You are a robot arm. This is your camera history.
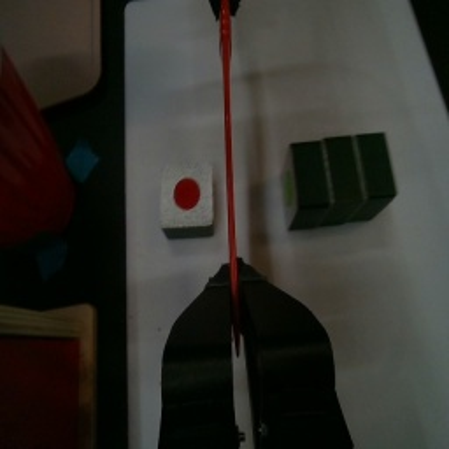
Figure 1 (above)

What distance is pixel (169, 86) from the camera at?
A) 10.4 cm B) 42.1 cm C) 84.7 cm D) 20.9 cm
D)
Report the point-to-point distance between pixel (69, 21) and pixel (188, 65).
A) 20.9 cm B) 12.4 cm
B)
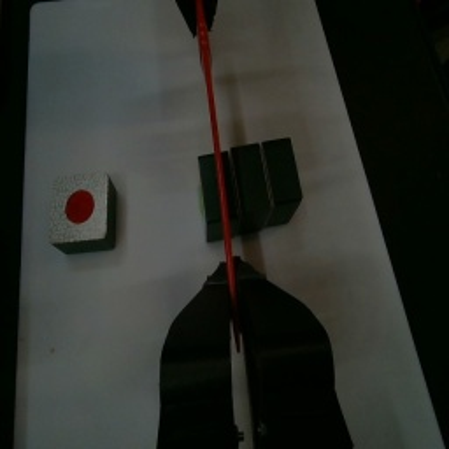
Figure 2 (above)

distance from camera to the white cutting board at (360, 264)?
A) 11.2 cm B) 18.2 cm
B)
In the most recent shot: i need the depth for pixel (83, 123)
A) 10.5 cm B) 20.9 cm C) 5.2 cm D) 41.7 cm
B)
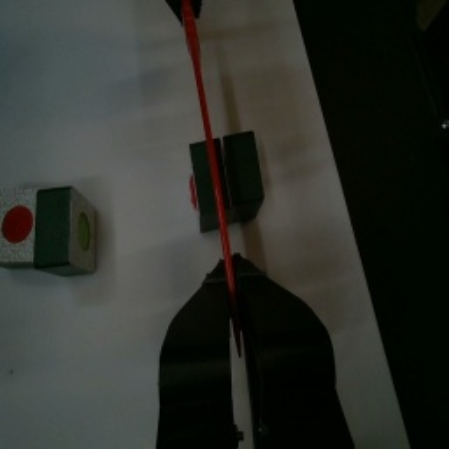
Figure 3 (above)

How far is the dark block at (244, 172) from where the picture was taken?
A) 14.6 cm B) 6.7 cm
A)
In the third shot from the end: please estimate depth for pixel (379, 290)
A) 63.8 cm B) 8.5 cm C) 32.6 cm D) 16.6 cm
D)
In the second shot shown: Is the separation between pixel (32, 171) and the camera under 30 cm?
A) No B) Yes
B)
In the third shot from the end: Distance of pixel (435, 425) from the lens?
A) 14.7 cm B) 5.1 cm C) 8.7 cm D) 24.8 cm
A)
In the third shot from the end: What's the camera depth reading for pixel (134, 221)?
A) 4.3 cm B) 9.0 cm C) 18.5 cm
C)
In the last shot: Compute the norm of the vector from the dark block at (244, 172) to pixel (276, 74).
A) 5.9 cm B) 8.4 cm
B)
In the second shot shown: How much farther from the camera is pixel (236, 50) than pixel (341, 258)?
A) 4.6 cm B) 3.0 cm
A)
